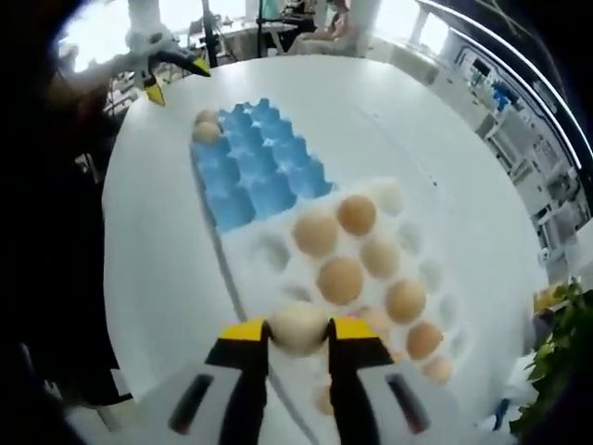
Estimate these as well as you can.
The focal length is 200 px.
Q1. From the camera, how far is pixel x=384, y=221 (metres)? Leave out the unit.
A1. 0.207

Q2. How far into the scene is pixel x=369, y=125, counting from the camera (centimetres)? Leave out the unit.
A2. 33.4

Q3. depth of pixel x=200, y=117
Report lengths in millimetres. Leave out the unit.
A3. 243

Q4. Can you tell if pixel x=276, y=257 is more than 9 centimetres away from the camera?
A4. yes

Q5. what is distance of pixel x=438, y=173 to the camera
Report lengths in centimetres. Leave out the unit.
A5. 30.2

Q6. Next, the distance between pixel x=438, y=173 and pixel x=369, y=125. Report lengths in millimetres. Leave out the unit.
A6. 171

